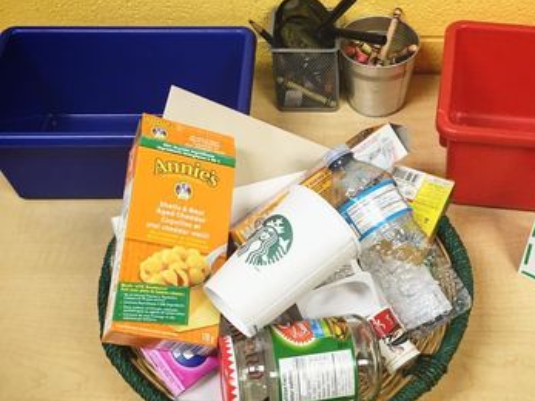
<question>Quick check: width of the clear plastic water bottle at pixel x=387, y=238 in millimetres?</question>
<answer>59 millimetres</answer>
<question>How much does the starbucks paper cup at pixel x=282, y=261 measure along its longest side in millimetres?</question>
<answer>123 millimetres</answer>
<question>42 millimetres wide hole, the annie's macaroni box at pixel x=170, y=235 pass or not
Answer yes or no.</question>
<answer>No</answer>
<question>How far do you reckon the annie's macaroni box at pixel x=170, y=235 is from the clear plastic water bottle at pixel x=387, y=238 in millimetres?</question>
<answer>192 millimetres</answer>
